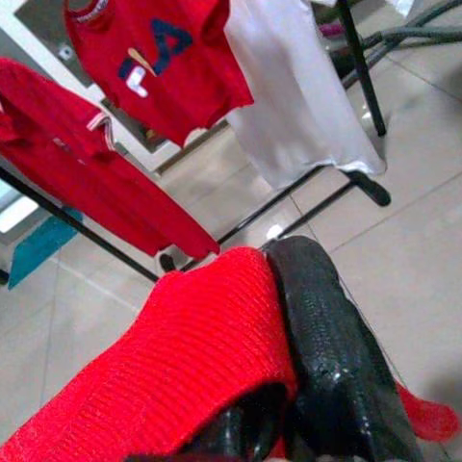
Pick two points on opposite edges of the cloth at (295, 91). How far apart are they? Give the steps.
Actual span ≈ 30.8 cm
Edge pixels: (229, 122), (335, 73)
Apparent span = √((335 - 229)² + (122 - 73)²) = 117 px
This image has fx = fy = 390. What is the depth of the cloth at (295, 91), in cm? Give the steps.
Distance from the camera = focal length · actual span / apparent span = 390 · 30.8 / 117 = 102.7 cm
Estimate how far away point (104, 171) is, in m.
0.836
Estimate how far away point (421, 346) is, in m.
0.815
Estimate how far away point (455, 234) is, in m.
0.897
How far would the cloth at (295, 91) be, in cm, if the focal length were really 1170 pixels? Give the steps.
Distance from the camera = focal length · actual span / apparent span = 1170 · 30.8 / 117 = 308.0 cm
